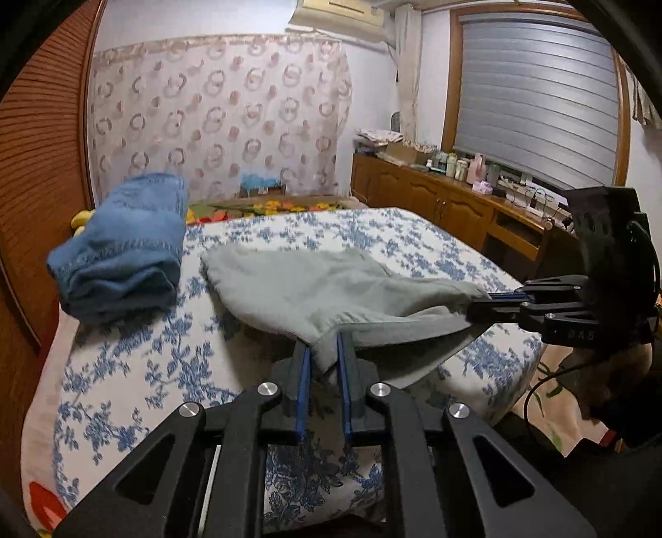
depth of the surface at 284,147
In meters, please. About 1.94 m.
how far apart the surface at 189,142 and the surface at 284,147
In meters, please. Best guess: 0.78 m.
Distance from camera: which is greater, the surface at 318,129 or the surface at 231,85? The surface at 318,129 sits farther back.
